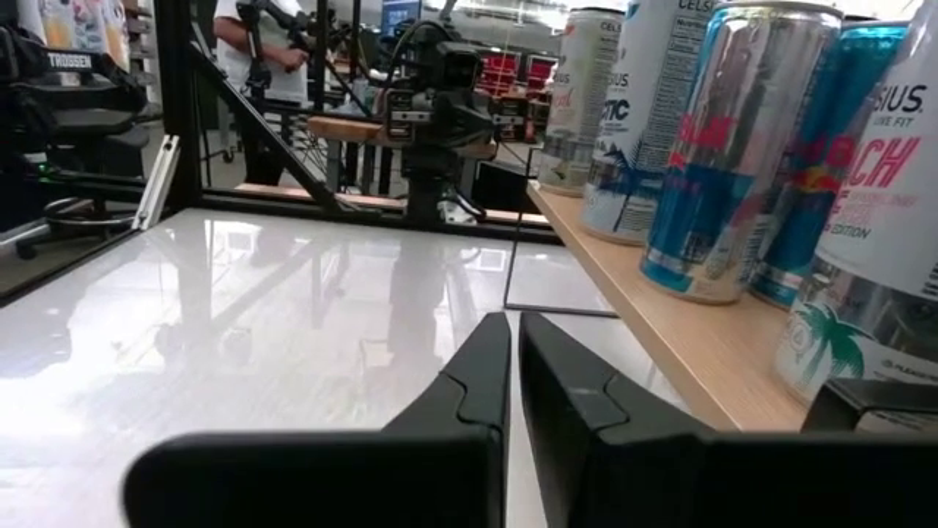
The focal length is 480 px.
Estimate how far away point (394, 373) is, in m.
0.385
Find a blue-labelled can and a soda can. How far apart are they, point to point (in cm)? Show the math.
Blue-labelled can: pixel (839, 112), depth ≈ 21.9 cm
Soda can: pixel (770, 37), depth ≈ 20.2 cm
Gap across the image ≈ 5.1 cm
Depth gap = 21.9 - 20.2 = 1.7 cm
Distance = sqrt(gap across the image^2 + depth gap^2) = sqrt(5.1^2 + 1.7^2) = 5.4 cm
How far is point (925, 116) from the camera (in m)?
0.135
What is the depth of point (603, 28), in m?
0.383
